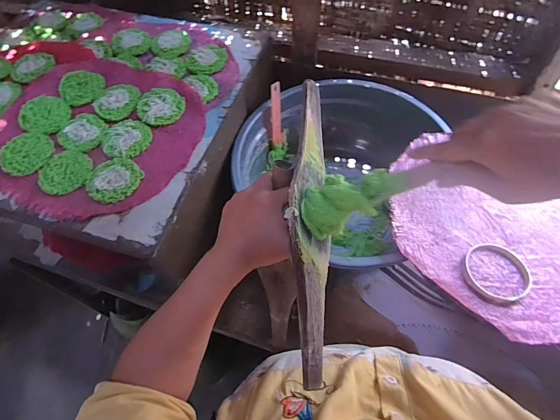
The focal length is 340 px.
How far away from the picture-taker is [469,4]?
2.462 feet

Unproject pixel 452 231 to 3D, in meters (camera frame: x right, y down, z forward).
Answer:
(0.269, 0.034, 0.542)

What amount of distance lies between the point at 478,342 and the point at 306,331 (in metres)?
0.50

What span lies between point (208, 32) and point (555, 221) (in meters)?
0.73

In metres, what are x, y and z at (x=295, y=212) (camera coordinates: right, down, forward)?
(0.014, 0.002, 0.306)

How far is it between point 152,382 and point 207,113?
1.416 feet

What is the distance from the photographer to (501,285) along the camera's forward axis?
49.5 centimetres

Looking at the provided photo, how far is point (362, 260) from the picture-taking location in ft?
1.73

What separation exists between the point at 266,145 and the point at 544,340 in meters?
0.57

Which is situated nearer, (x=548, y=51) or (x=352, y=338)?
(x=352, y=338)

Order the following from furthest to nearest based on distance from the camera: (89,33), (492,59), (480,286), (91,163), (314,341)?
(492,59) > (89,33) > (91,163) > (480,286) > (314,341)

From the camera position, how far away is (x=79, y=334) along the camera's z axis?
1.38 meters

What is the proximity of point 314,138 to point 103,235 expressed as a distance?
0.33 metres

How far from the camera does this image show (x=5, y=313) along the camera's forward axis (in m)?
1.33

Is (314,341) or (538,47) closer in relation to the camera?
(314,341)

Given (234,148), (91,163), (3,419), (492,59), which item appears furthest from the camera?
(3,419)

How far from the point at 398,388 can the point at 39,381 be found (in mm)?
1513

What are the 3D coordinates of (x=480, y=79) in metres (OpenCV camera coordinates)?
(0.441, -0.287, 0.765)

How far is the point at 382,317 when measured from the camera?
0.65 m

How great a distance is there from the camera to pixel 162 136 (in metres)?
0.58

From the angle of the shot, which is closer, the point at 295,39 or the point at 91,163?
the point at 91,163

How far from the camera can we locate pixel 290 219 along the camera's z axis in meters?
0.31

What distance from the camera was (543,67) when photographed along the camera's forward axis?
0.74m
